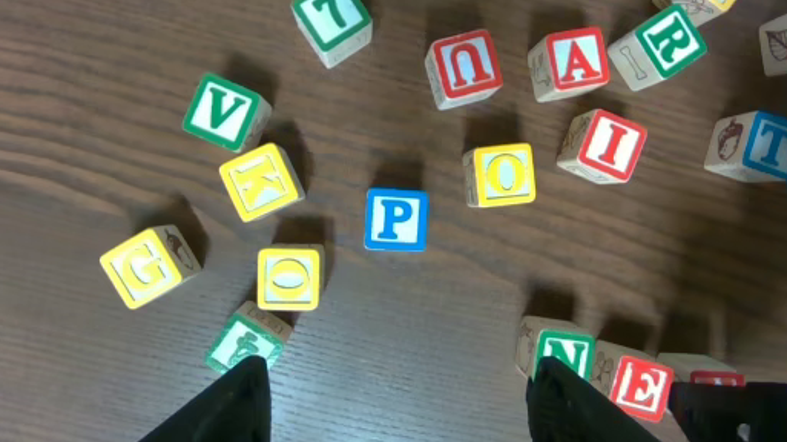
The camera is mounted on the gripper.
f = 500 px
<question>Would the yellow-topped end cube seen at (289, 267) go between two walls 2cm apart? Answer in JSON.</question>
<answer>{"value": false}</answer>
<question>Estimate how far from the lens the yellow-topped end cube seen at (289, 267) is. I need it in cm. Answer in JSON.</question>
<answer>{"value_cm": 24.3}</answer>
